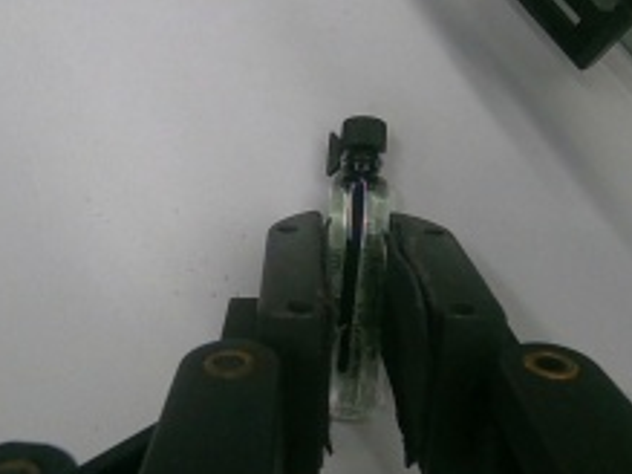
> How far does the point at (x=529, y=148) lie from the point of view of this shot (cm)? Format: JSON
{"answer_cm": 11.4}
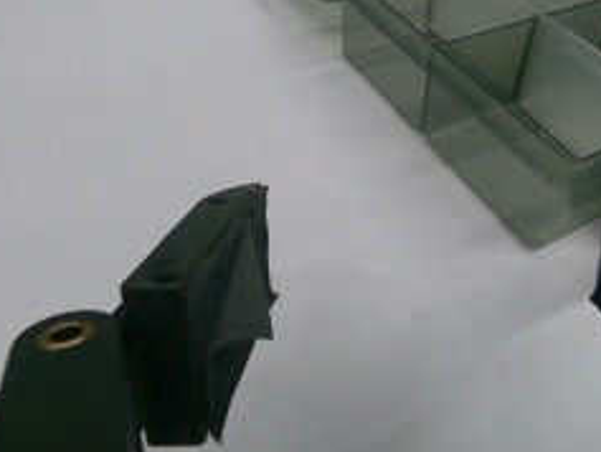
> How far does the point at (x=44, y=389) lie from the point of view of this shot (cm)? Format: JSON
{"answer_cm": 6.4}
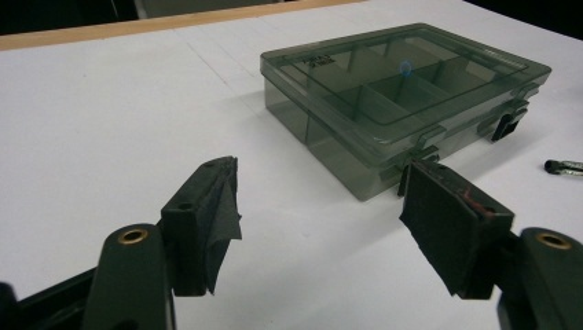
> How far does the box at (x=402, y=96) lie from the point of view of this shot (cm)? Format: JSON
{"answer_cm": 35.5}
